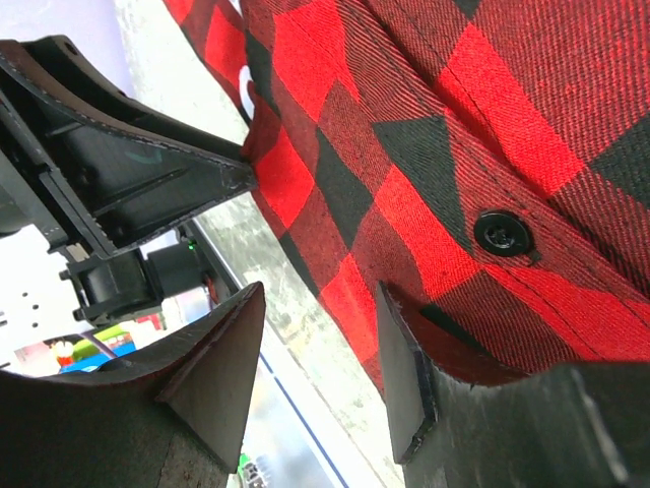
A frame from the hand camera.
**What left-right shift would put the TCP in line with the dark button in cm? Format: JSON Positive means right.**
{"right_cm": 4.3}

**How far would my fingertips travel in a straight line to get to the plaid shirt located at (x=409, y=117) in cm? Format: JSON**
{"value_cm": 7.3}

